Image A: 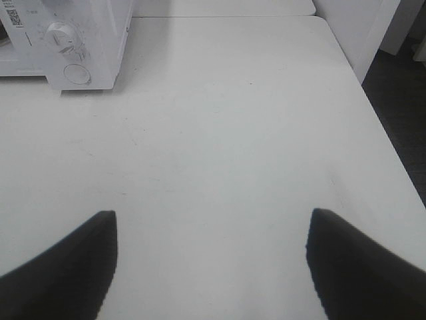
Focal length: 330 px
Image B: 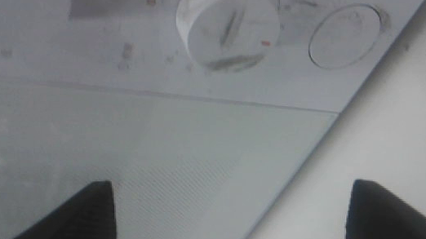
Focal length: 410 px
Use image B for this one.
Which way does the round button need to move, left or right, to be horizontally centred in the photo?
Left
